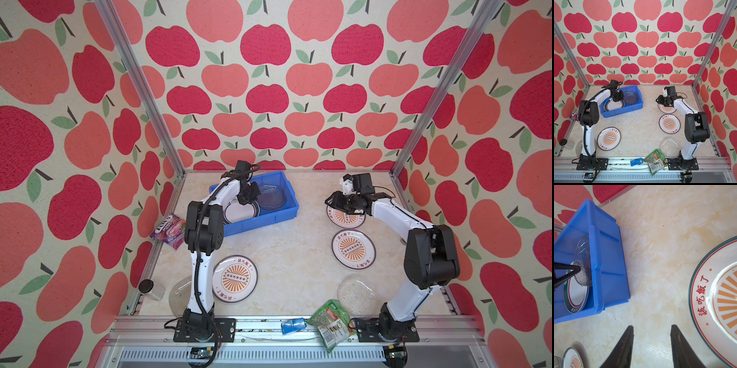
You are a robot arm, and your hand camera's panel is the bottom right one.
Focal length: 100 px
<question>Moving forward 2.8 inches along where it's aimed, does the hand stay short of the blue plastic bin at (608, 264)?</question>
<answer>Yes.</answer>
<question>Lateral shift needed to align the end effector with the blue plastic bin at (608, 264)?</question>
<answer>9.6 centimeters left or so.</answer>
